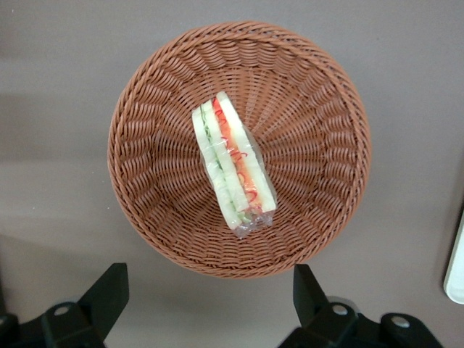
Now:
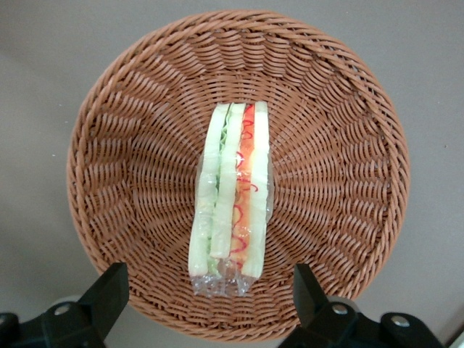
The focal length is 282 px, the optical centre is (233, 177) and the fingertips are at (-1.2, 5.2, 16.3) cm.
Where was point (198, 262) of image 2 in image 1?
[232, 219]
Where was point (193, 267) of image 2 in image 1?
[230, 223]
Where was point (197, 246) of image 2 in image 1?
[226, 210]
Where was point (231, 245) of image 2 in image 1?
[247, 198]
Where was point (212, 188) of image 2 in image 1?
[217, 170]
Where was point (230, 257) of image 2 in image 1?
[250, 205]
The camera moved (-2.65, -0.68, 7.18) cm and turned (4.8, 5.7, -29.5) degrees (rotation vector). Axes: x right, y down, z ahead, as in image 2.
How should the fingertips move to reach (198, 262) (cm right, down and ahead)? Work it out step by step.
Same point in image 1: (232, 219)
Lens distortion: small
Corrected for the turn = (232, 219) rotated by (-4.8, -5.7, 29.5) degrees = (178, 230)
Disparity in y = 230 − 262 = -32 px
Pixels from centre = 230 − 177 = 53 px
Depth = (focal length × move down − pixels from centre × move ahead) / disparity = (282 × (-0.68) − 53 × 7.18) / (-32) = (-191.76 − 380.54) / (-32) = -572.3 / (-32) = 17.9 cm
Right of the camera = (x − centre x) × depth / focal length = (198 − 233) × 17.9 / 282 = -2.2 cm
Down from the camera = (y − centre y) × depth / focal length = (262 − 177) × 17.9 / 282 = 5.4 cm
Offset = (right, down, depth) − fingertips = (-2.2, 5.4, 17.9) − (-1.2, 5.2, 16.3) = (-1.0, 0.2, 1.6) cm
Between the fingers? no
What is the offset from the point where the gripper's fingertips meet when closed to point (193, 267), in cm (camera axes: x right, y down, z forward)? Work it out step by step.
Same point in image 1: (230, 223)
Lens distortion: small
Corrected for the turn = (230, 223) rotated by (-4.8, -5.7, 29.5) degrees = (174, 232)
Disparity in y = 232 − 267 = -35 px
Pixels from centre = 232 − 177 = 55 px
Depth = (focal length × move down − pixels from centre × move ahead) / disparity = (282 × (-0.68) − 55 × 7.18) / (-35) = (-191.76 − 394.9) / (-35) = -586.66 / (-35) = 16.8 cm
Right of the camera = (x − centre x) × depth / focal length = (193 − 233) × 16.8 / 282 = -2.4 cm
Down from the camera = (y − centre y) × depth / focal length = (267 − 177) × 16.8 / 282 = 5.4 cm
Offset = (right, down, depth) − fingertips = (-2.4, 5.4, 16.8) − (-1.2, 5.2, 16.3) = (-1.2, 0.2, 0.5) cm
Between the fingers? yes
